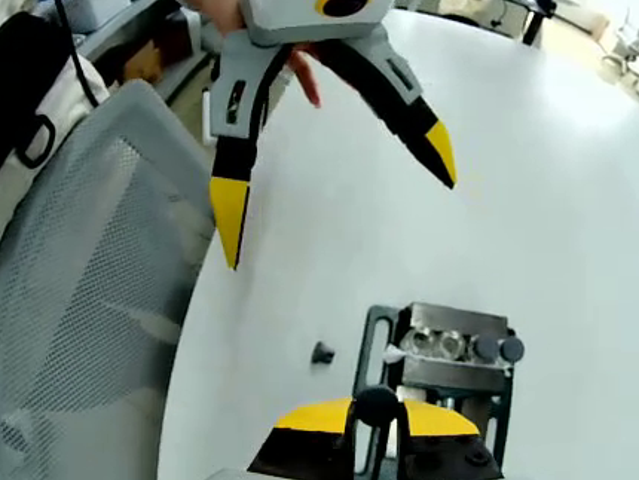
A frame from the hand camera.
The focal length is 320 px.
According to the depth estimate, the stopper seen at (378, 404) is 4.1 in from the camera.
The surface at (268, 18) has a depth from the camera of 5.0 in.
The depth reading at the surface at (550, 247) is 11.0 in.
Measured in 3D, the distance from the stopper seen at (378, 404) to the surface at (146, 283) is 10.1 in.
